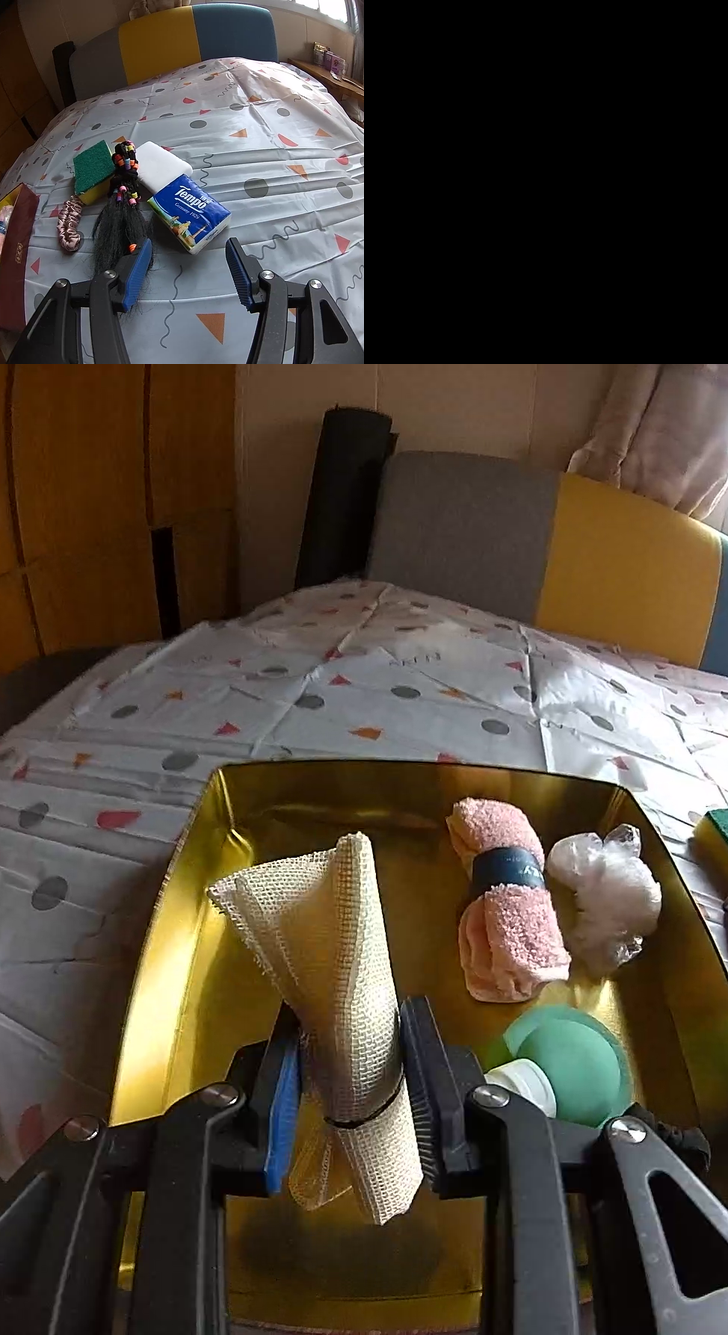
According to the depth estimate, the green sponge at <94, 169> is two hundred twenty-nine millimetres from the camera.
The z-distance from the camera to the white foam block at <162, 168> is two hundred sixteen millimetres.
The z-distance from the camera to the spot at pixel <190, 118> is three hundred twenty-four millimetres.
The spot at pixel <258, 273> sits seventy millimetres from the camera.
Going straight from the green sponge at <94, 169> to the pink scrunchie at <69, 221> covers eighty-three millimetres.
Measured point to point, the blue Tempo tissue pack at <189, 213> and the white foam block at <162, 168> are seventy-nine millimetres apart.
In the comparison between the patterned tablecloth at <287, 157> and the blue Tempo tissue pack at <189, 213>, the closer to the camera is the blue Tempo tissue pack.
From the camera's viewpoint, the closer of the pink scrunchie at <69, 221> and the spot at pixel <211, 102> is the pink scrunchie at <69, 221>.
